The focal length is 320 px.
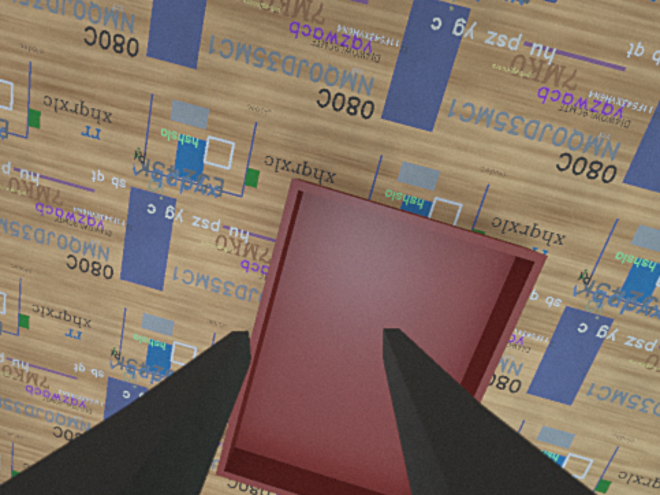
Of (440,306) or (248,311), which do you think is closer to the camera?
(440,306)

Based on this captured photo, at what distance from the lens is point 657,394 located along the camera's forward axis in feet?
0.886

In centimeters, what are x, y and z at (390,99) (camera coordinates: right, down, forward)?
(4.6, -11.3, 24.0)

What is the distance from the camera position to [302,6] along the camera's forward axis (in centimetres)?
23.2

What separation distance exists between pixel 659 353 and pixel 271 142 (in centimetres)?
36.7

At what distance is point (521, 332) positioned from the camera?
0.884 feet

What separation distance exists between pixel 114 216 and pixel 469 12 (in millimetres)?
326

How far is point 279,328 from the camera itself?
286 mm

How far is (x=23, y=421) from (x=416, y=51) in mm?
515

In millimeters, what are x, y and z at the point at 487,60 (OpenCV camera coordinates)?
(115, -136, 229)

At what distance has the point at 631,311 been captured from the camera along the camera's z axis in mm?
257

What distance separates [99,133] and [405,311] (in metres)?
0.297

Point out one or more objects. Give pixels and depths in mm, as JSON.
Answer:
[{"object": "tray", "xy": [334, 341], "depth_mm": 283}]

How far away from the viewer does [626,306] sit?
25.7 centimetres

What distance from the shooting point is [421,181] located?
25.1 centimetres

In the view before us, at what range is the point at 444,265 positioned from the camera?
0.854ft
